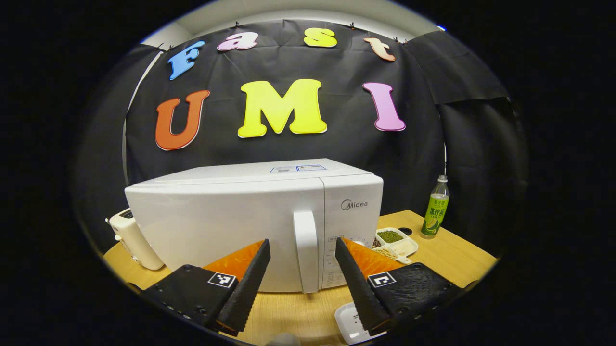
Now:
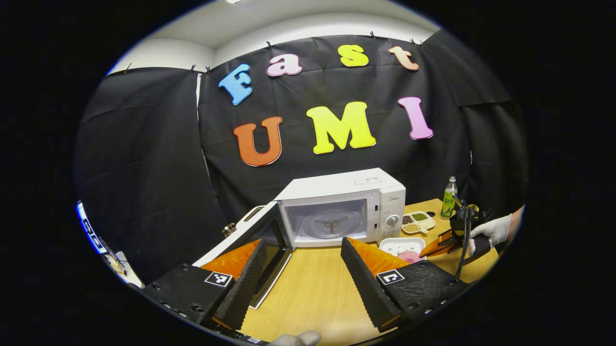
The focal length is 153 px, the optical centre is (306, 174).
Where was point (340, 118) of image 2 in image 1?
[282, 95]
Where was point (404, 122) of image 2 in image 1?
[368, 108]
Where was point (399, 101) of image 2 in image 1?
[365, 85]
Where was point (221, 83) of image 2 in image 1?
[171, 59]
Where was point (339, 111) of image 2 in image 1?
[283, 87]
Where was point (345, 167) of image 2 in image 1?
[281, 157]
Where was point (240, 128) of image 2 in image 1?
[165, 103]
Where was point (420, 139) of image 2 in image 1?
[388, 131]
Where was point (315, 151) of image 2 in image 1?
[241, 133]
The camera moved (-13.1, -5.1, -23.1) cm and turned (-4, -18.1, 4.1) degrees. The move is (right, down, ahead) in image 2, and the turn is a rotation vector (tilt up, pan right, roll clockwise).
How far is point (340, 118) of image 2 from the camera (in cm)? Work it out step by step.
Match in image 1: (282, 95)
Lens distortion: too large to triangulate
Depth by eye ≈ 72.5 cm
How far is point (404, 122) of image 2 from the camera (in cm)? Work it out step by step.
Match in image 1: (368, 108)
Lens distortion: too large to triangulate
Depth by eye ≈ 65.3 cm
